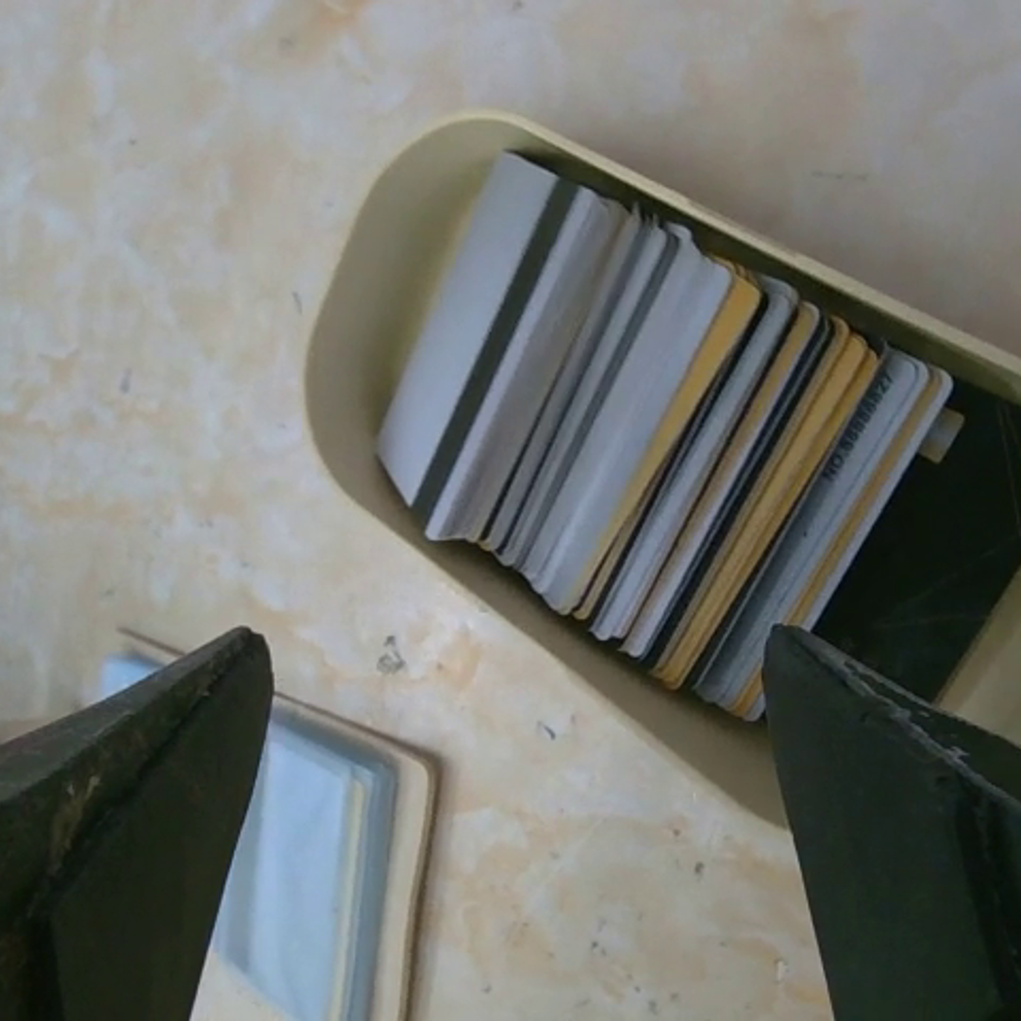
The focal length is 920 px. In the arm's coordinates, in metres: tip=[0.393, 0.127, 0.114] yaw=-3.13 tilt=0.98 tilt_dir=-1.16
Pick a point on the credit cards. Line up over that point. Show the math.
Credit cards: at (705, 490)
Where the gripper would land: (662, 610)
Gap right in the picture ≈ 0.010 m
Gap up in the picture ≈ 0.026 m
Picture right, in the arm's axes = (cos(yaw), sin(yaw)) = (cos(-3.13), sin(-3.13)) = (-1.000, -0.012)
Picture up, in the arm's axes = (-sin(yaw), cos(yaw)) = (0.012, -1.000)
Move = gap right · picture right + gap up · picture up = 0.010 · (-1.000, -0.012) + 0.026 · (0.012, -1.000) = (-0.010, -0.026) m
New position = tip + move = (0.393, 0.127) + (-0.010, -0.026) = (0.383, 0.101) m
Length of the move = √((-0.010)² + (-0.026)²) = 0.028 m
Lined up to begin with (within 0.02 m)? 0.028 ≥ 0.02, so no
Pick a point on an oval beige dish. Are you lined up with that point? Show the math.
Oval beige dish: at (362, 317)
Where the gripper would land: (662, 610)
Gap right in the picture ≈ -0.083 m
Gap up in the picture ≈ 0.072 m
Picture right, in the arm's axes = (cos(yaw), sin(yaw)) = (cos(-3.13), sin(-3.13)) = (-1.000, -0.012)
Picture up, in the arm's axes = (-sin(yaw), cos(yaw)) = (0.012, -1.000)
Move = gap right · picture right + gap up · picture up = -0.083 · (-1.000, -0.012) + 0.072 · (0.012, -1.000) = (0.084, -0.071) m
New position = tip + move = (0.393, 0.127) + (0.084, -0.071) = (0.477, 0.056) m
Length of the move = √(0.084² + (-0.071)²) = 0.110 m
Lined up (within 0.02 m)? 0.110 ≥ 0.02, so no
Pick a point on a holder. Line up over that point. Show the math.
Holder: at (322, 851)
Where the gripper would land: (662, 610)
Gap right in the picture ≈ -0.123 m
Gap up in the picture ≈ -0.085 m
Picture right, in the arm's axes = (cos(yaw), sin(yaw)) = (cos(-3.13), sin(-3.13)) = (-1.000, -0.012)
Picture up, in the arm's axes = (-sin(yaw), cos(yaw)) = (0.012, -1.000)
Move = gap right · picture right + gap up · picture up = -0.123 · (-1.000, -0.012) + (-0.085) · (0.012, -1.000) = (0.122, 0.086) m
New position = tip + move = (0.393, 0.127) + (0.122, 0.086) = (0.515, 0.213) m
Length of the move = √(0.122² + 0.086²) = 0.149 m
Lined up to begin with (within 0.02 m)? 0.149 ≥ 0.02, so no
